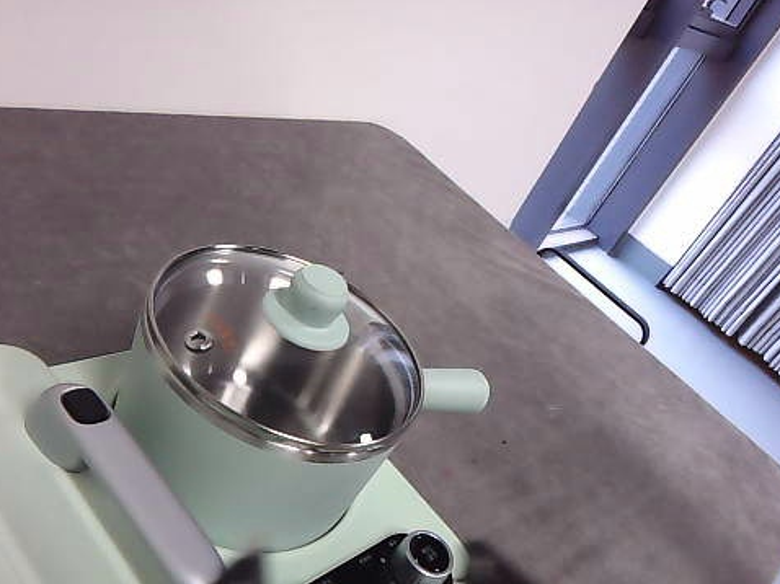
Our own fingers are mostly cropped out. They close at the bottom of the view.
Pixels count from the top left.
Measured against the claw, the lid at pixel x=242, y=358 lies left.
Projected onto the approach axis, the distance from the fingertips to the lid at pixel x=242, y=358 comes to 24.7 cm.
